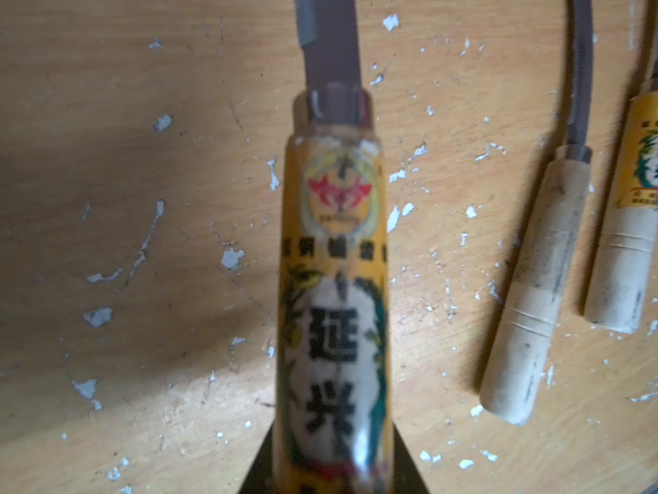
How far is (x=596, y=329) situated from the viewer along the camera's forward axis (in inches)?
8.10

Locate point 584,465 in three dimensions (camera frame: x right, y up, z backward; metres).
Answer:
(0.173, -0.139, -0.218)

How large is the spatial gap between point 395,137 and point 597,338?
0.616 feet

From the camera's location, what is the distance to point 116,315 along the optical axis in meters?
0.117

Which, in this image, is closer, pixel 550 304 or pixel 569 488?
pixel 550 304

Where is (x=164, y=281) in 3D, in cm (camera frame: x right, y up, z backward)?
(-6.3, -1.2, -12.0)

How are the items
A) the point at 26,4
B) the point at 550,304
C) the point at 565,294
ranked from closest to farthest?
the point at 26,4 → the point at 550,304 → the point at 565,294

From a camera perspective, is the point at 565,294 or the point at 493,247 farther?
the point at 565,294

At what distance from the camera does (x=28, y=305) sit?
108mm

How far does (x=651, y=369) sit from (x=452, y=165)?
0.224 meters

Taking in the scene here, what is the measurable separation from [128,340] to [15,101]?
8.3cm

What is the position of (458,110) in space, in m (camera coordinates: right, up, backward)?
(0.063, 0.063, -0.153)

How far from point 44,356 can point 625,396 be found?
336mm

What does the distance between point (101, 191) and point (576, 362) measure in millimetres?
270

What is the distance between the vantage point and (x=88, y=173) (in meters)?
0.108

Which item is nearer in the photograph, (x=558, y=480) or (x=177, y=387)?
(x=177, y=387)

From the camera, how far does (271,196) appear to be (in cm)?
12.9

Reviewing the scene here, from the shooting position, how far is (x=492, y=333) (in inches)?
6.95

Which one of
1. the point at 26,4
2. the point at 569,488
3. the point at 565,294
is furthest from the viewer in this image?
the point at 569,488

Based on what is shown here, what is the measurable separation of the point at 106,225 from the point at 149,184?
0.066ft

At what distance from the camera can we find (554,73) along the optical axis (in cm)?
17.0

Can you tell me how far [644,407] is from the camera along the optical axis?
233 mm

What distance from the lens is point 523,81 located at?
0.164 m
